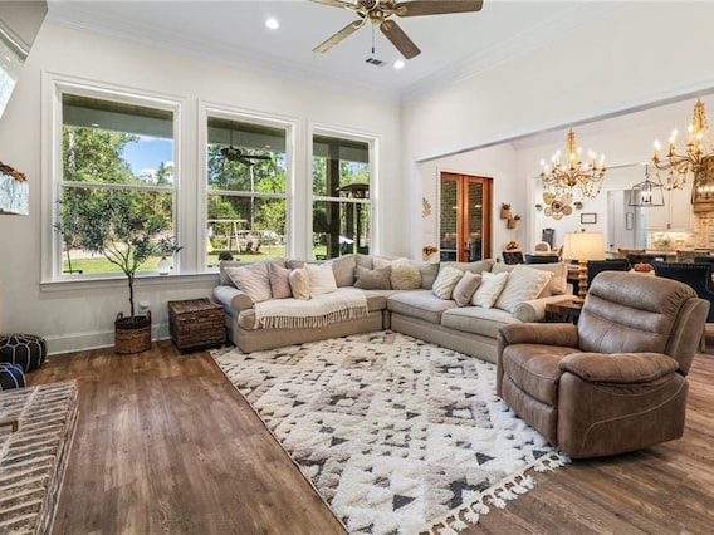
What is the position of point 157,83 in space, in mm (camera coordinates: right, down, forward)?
(-2286, -2120, 4775)

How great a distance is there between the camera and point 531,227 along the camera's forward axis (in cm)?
884

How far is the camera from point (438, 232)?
7.25 m

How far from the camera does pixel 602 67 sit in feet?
12.7

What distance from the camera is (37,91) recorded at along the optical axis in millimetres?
4172

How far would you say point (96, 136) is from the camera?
460 cm

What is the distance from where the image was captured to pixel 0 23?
233 centimetres

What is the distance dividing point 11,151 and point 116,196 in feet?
3.08

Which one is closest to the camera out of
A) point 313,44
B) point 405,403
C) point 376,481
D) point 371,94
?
point 376,481

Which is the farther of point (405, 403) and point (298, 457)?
point (405, 403)

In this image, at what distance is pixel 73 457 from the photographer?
230cm

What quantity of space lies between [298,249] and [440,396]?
3.34 metres

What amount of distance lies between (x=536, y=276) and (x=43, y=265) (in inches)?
198

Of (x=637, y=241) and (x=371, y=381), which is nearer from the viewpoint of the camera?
(x=371, y=381)

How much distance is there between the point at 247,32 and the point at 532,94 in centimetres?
331

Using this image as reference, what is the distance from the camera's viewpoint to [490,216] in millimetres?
8499

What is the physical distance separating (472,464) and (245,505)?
1.16m

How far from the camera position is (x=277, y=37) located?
4.78 m

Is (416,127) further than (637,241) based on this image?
No

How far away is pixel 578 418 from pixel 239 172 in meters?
4.78

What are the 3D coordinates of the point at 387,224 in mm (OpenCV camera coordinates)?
(514, -711, 6661)

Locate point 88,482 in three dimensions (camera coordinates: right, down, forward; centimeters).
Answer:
(-133, 107, 207)

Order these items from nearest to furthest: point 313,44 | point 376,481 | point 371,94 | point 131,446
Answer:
1. point 376,481
2. point 131,446
3. point 313,44
4. point 371,94
